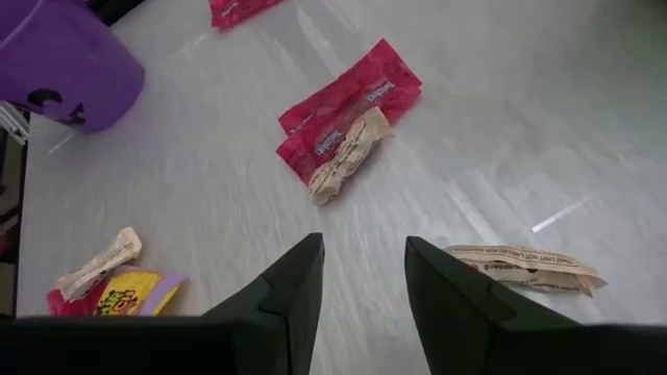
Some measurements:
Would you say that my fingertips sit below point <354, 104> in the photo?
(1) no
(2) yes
(2) yes
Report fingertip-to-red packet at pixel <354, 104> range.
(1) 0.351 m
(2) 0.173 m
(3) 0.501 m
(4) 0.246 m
(2) 0.173 m
